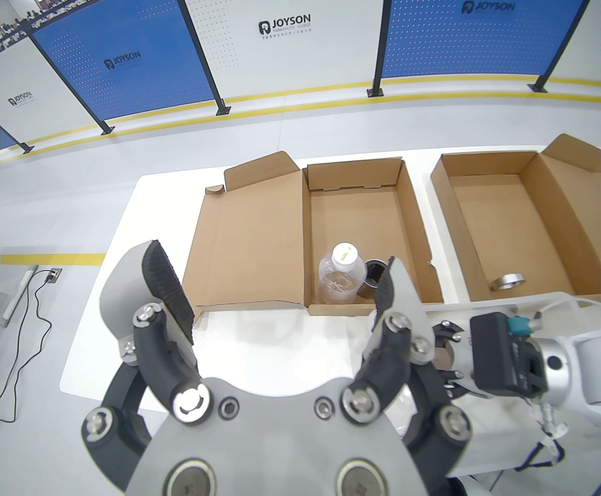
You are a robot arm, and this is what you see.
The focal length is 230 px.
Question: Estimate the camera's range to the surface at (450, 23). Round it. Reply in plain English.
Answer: In camera coordinates, the surface at (450, 23) has a depth of 151 centimetres.

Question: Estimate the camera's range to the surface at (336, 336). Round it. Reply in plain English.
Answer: In camera coordinates, the surface at (336, 336) has a depth of 40 centimetres.

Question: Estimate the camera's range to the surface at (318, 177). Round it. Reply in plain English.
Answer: In camera coordinates, the surface at (318, 177) has a depth of 52 centimetres.

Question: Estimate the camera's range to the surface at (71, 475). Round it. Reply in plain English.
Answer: In camera coordinates, the surface at (71, 475) has a depth of 95 centimetres.

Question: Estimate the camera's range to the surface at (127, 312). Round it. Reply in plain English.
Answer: In camera coordinates, the surface at (127, 312) has a depth of 9 centimetres.

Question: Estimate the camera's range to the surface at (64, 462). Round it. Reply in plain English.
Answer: In camera coordinates, the surface at (64, 462) has a depth of 98 centimetres.

